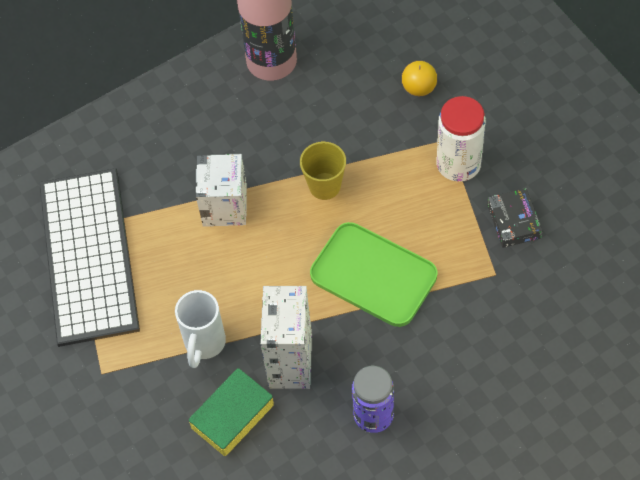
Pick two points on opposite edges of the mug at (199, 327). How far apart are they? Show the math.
True size ≈ 6.1 cm
Endpoints: (181, 332), (221, 322)
Apparent size = √((221 − 181)² + (332 − 322)²) = 41 px
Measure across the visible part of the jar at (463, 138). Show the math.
True size ≈ 7.1 cm
Endpoints: (438, 136), (483, 140)
Apparent size = √((483 − 438)² + (140 − 136)²) = 45 px
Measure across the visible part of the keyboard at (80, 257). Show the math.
True size ≈ 13.0 cm
Endpoints: (48, 262), (128, 251)
Apparent size = √((128 − 48)² + (262 − 251)²) = 81 px
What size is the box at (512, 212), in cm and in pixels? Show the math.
True size ≈ 8.6 cm
Endpoints: (506, 193), (523, 242)
Apparent size = √((523 − 506)² + (242 − 193)²) = 52 px
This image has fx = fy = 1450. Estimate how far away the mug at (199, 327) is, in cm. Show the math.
Depth = focal length × true size ÷ apparent size = 1450 × 6.1 ÷ 41 = 215.7 cm
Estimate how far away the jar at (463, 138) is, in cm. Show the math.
Depth = focal length × true size ÷ apparent size = 1450 × 7.1 ÷ 45 = 228.8 cm
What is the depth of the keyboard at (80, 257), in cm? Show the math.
Depth = focal length × true size ÷ apparent size = 1450 × 13.0 ÷ 81 = 232.7 cm
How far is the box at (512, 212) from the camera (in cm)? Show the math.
Depth = focal length × true size ÷ apparent size = 1450 × 8.6 ÷ 52 = 239.8 cm
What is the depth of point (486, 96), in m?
2.465
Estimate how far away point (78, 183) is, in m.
2.397
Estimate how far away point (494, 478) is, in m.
2.143
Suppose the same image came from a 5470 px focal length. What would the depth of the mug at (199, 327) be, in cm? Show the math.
Depth = focal length × true size ÷ apparent size = 5470 × 6.1 ÷ 41 = 813.8 cm
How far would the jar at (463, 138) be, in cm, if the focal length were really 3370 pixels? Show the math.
Depth = focal length × true size ÷ apparent size = 3370 × 7.1 ÷ 45 = 531.7 cm
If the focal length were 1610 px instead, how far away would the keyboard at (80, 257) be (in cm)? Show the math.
Depth = focal length × true size ÷ apparent size = 1610 × 13.0 ÷ 81 = 258.4 cm
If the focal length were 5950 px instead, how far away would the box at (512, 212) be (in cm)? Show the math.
Depth = focal length × true size ÷ apparent size = 5950 × 8.6 ÷ 52 = 984.0 cm
